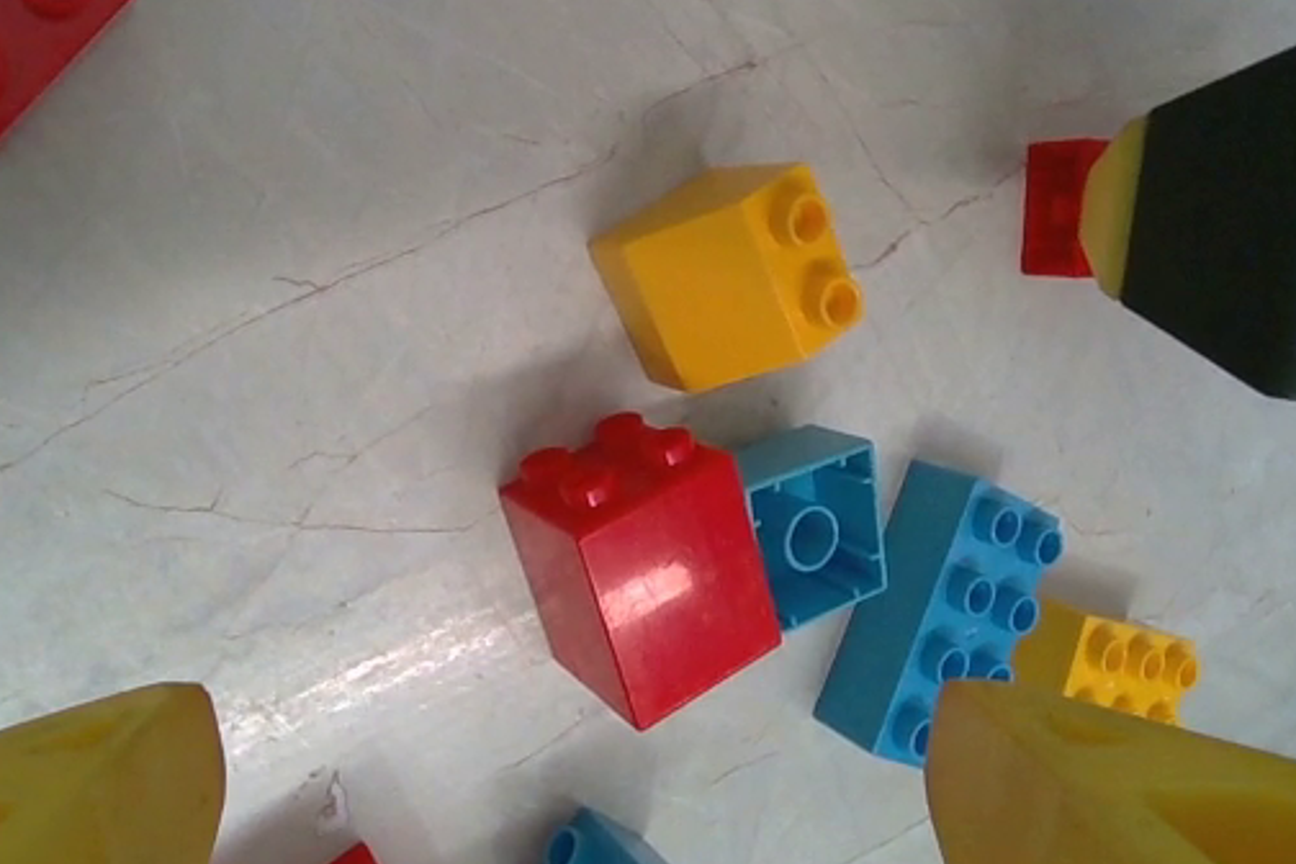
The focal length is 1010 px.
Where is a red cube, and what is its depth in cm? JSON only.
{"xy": [644, 564], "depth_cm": 16.4}
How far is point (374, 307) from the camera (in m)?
0.171
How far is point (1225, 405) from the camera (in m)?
0.289
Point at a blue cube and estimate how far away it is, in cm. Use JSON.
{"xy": [813, 531], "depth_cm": 19.9}
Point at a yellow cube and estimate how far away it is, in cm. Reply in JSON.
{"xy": [731, 276], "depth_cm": 17.4}
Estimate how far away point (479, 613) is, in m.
0.187
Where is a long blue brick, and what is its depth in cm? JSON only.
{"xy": [945, 605], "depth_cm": 21.7}
